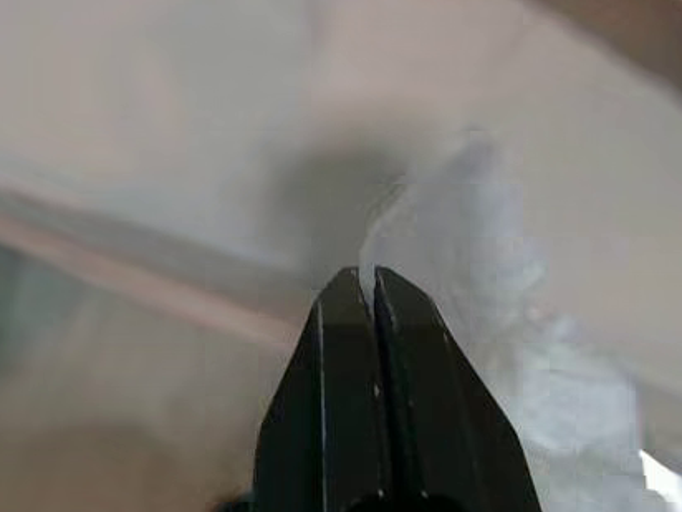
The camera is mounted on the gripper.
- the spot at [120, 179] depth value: 35.3 centimetres
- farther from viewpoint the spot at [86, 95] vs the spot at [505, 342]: the spot at [86, 95]
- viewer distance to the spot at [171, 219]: 33.7 centimetres
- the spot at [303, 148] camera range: 27.8 centimetres
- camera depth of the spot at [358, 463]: 6.9 centimetres
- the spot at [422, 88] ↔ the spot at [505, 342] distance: 14.9 centimetres
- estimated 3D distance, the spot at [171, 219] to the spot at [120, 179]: 4.2 centimetres
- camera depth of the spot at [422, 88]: 26.4 centimetres
